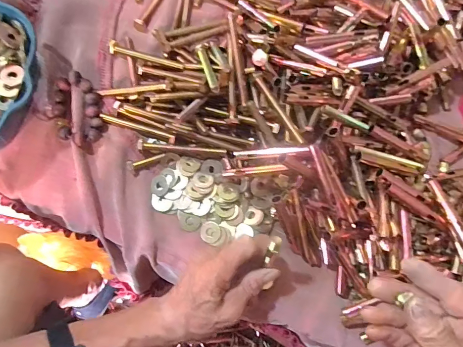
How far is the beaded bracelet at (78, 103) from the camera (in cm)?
44.7
